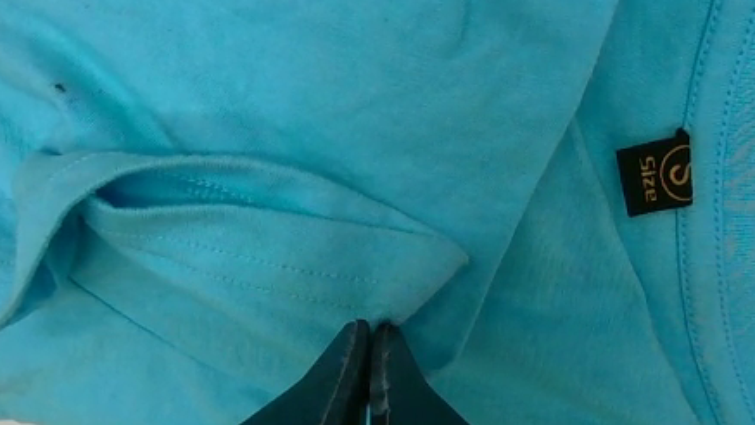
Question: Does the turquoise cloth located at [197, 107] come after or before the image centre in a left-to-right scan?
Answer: before

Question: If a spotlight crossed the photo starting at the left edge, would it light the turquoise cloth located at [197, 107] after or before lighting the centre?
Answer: before

